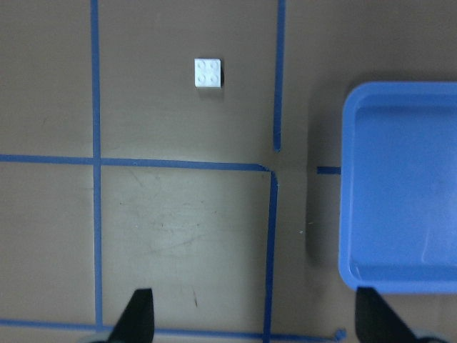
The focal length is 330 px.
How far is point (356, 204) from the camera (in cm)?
44.2
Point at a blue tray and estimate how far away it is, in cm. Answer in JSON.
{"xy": [398, 221], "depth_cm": 44.4}
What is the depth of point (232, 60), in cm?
42.5
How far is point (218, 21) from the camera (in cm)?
41.8
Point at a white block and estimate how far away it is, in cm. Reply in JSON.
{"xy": [208, 73], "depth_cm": 41.6}
